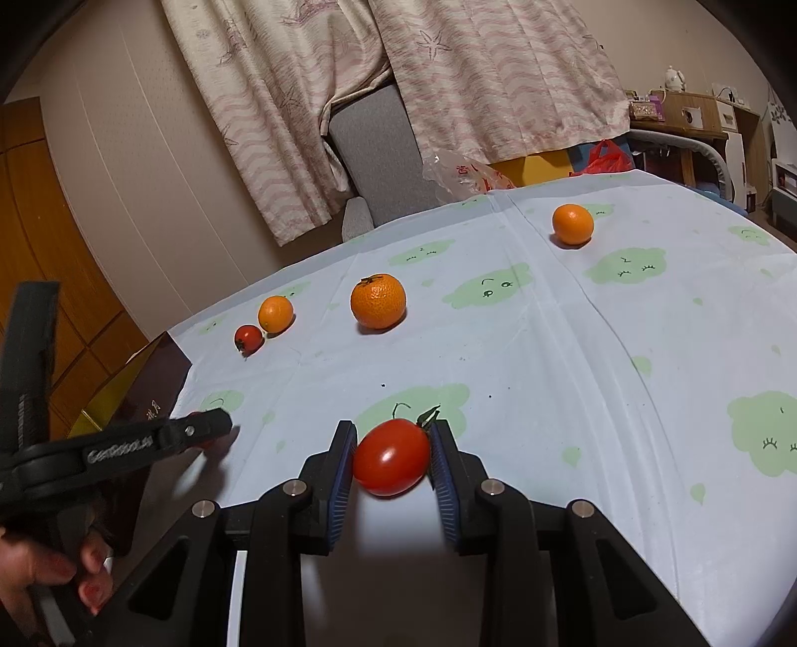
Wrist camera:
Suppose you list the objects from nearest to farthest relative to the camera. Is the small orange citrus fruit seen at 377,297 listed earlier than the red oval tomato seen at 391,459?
no
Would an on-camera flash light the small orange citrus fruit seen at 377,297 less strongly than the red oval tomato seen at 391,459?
yes
